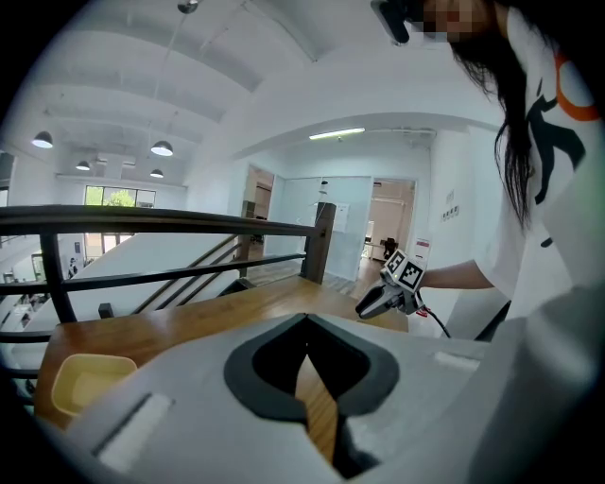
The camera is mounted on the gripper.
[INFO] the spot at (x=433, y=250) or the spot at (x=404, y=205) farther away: the spot at (x=404, y=205)
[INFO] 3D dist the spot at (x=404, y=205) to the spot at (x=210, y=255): 5.2 m
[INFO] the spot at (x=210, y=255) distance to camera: 1.8 m
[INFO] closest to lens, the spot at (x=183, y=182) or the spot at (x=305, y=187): the spot at (x=305, y=187)
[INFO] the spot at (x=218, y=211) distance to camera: 2.9 m
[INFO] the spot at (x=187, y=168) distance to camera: 4.1 m
